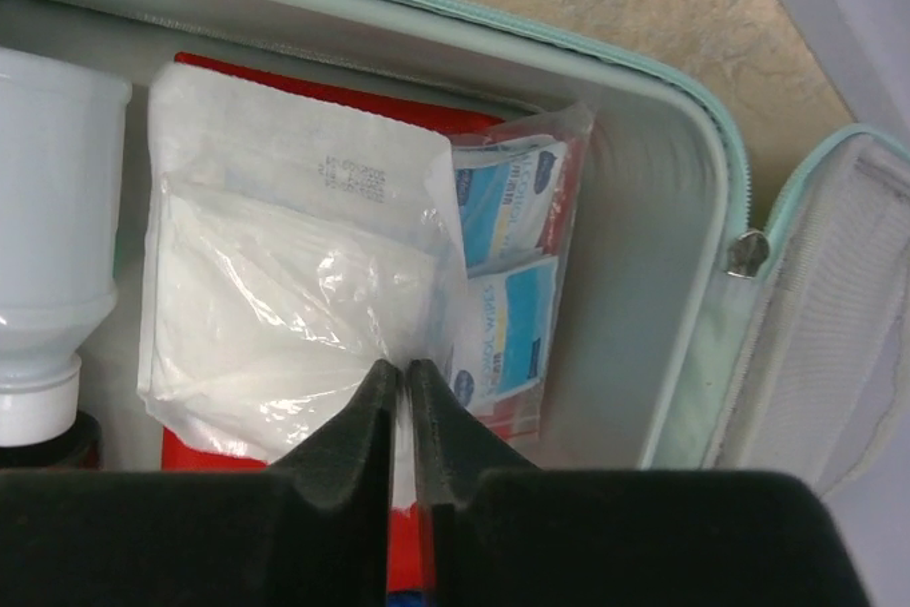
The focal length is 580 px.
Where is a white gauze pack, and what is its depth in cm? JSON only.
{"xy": [306, 272], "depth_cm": 15.5}
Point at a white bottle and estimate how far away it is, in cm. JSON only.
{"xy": [15, 112], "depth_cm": 12.6}
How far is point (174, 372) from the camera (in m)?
0.164
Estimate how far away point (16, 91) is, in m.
0.124
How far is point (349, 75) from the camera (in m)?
0.182
